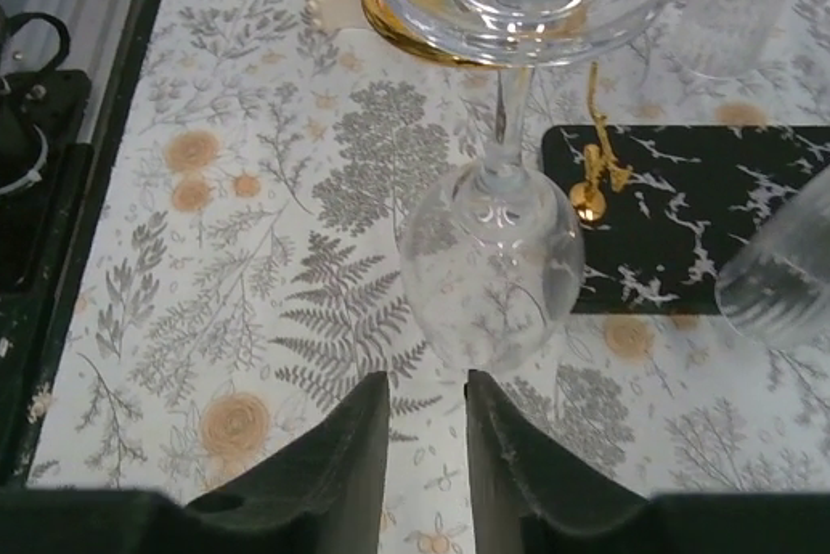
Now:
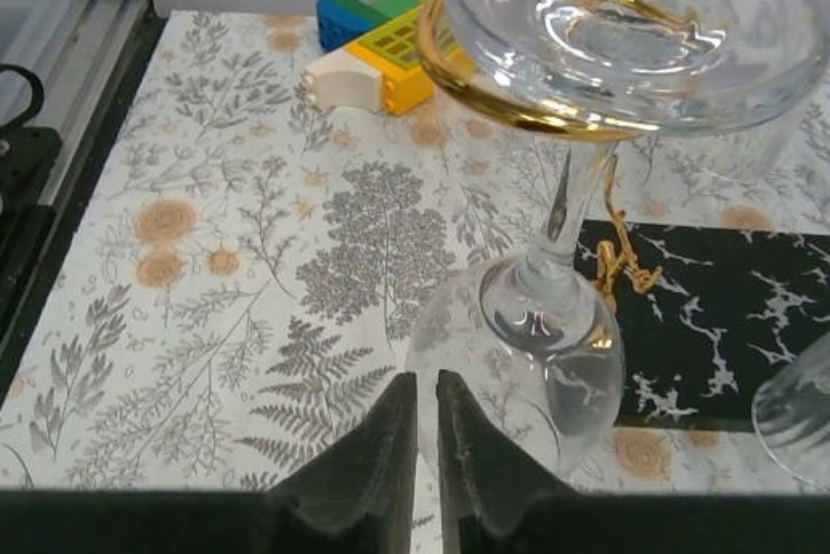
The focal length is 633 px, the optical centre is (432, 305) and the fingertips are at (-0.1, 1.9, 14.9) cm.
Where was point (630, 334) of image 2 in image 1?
[616, 230]
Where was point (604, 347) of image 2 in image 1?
[564, 233]
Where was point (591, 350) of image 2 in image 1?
[551, 236]
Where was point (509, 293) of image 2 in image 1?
[474, 194]
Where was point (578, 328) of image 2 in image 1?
[535, 216]
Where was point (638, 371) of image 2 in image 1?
[623, 263]
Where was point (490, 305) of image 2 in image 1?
[462, 207]
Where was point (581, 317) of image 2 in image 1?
[536, 207]
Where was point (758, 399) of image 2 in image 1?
[722, 275]
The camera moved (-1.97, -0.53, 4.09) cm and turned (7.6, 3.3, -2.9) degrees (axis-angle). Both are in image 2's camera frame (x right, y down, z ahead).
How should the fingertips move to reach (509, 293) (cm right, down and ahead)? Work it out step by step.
Match in image 1: (474, 194)
Lens distortion: small
With the camera's turn undone = (474, 194) rotated by (-7.6, -3.3, 2.9) degrees = (440, 281)
Disparity in x = 440 − 509 = -69 px
Pixels from centre = 440 − 432 = 8 px
Depth = (focal length × move right − pixels from centre × move ahead) / disparity = (633 × (-1.97) − 8 × 4.09) / (-69) = (-1247.01 − 32.72) / (-69) = -1279.73 / (-69) = 18.5 cm
Right of the camera = (x − centre x) × depth / focal length = (509 − 432) × 18.5 / 633 = 2.3 cm
Down from the camera = (y − centre y) × depth / focal length = (293 − 305) × 18.5 / 633 = -0.4 cm
Offset = (right, down, depth) − fingertips = (2.3, -0.4, 18.5) − (-0.1, 1.9, 14.9) = (2.4, -2.3, 3.6) cm
Would the fingertips close on that exact spot? no
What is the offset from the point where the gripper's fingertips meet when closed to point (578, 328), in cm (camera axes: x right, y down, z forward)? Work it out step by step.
Match in image 1: (535, 216)
Lens distortion: small
With the camera's turn undone = (535, 216) rotated by (-7.6, -3.3, 2.9) degrees = (499, 305)
Disparity in x = 499 − 578 = -79 px
Pixels from centre = 499 − 432 = 67 px
Depth = (focal length × move right − pixels from centre × move ahead) / disparity = (633 × (-1.97) − 67 × 4.09) / (-79) = (-1247.01 − 274.03) / (-79) = -1521.04 / (-79) = 19.3 cm
Right of the camera = (x − centre x) × depth / focal length = (578 − 432) × 19.3 / 633 = 4.5 cm
Down from the camera = (y − centre y) × depth / focal length = (328 − 305) × 19.3 / 633 = 0.7 cm
Offset = (right, down, depth) − fingertips = (4.5, 0.7, 19.3) − (-0.1, 1.9, 14.9) = (4.6, -1.2, 4.4) cm
Would the fingertips close on that exact spot? no
